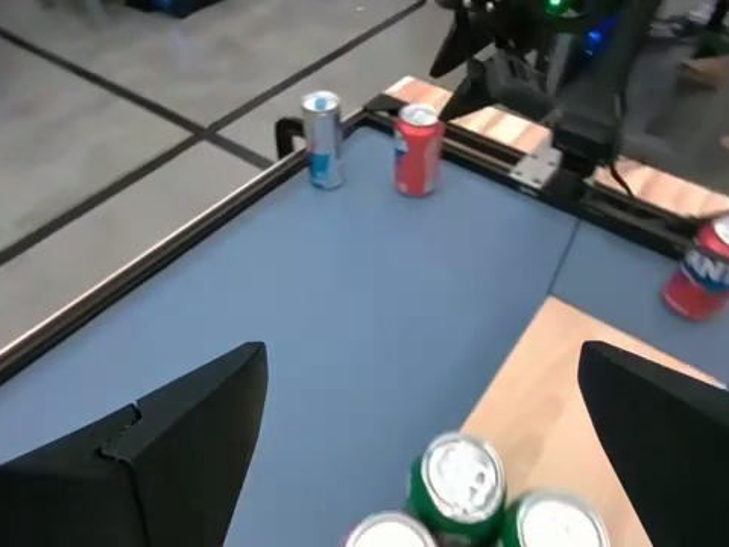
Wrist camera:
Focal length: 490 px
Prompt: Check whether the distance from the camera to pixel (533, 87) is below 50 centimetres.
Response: Yes

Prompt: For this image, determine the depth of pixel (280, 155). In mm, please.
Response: 880 millimetres

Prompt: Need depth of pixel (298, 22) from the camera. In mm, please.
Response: 3301 millimetres

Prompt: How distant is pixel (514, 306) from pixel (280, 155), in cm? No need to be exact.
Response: 50 centimetres

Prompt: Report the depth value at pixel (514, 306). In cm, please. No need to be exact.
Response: 61 centimetres

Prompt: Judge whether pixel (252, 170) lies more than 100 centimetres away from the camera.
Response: Yes

